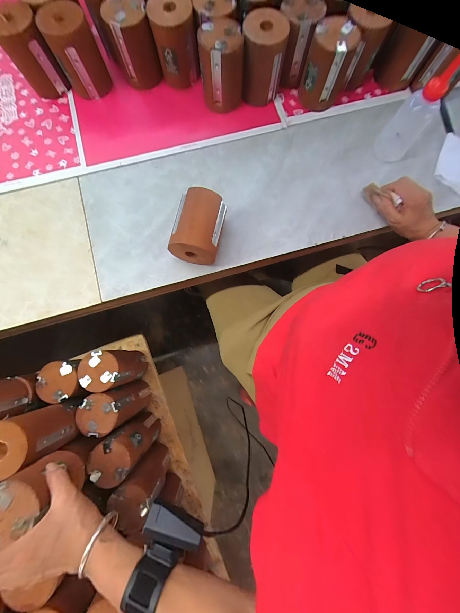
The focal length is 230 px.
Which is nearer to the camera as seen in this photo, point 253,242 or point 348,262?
point 253,242

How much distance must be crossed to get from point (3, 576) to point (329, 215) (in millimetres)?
654

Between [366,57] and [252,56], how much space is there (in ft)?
0.76

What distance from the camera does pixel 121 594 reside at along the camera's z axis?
9.10 inches

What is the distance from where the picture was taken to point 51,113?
0.47 m

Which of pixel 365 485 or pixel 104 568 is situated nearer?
pixel 365 485

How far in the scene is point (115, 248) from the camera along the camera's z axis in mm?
427

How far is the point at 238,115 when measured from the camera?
18.31 inches

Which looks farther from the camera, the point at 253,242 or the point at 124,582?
the point at 253,242

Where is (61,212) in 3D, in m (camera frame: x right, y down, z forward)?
(-0.323, -0.181, 0.438)

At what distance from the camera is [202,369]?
110.5 centimetres

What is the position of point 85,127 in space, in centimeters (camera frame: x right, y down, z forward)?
(-30.3, -37.4, 47.8)

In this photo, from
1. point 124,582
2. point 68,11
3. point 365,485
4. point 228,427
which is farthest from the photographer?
point 228,427

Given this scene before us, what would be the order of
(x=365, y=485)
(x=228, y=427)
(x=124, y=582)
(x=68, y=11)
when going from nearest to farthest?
(x=365, y=485), (x=124, y=582), (x=68, y=11), (x=228, y=427)

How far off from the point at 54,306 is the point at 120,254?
0.14m

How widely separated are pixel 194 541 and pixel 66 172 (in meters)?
0.63

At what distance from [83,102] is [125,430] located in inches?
27.44

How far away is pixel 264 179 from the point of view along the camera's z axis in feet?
1.51

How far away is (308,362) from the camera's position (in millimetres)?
238

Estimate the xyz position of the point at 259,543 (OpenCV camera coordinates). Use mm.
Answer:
(29, 230, 221)

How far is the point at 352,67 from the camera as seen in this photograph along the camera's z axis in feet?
1.48

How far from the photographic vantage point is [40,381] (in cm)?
44.4

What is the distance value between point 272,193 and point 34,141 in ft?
1.62
